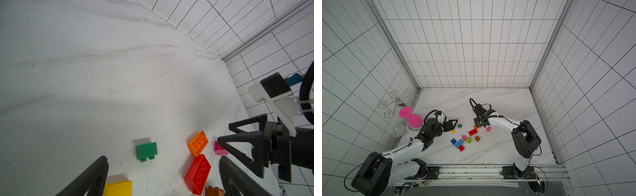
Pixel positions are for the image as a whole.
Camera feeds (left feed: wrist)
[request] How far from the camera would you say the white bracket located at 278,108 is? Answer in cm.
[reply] 17.5 cm
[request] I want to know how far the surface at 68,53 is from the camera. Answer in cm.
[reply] 17.3 cm
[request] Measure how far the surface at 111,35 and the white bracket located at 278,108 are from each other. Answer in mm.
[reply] 336 mm
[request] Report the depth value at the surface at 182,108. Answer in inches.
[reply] 11.7 in
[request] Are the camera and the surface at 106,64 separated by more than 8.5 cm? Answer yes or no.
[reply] yes
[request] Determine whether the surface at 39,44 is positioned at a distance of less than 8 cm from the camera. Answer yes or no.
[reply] no
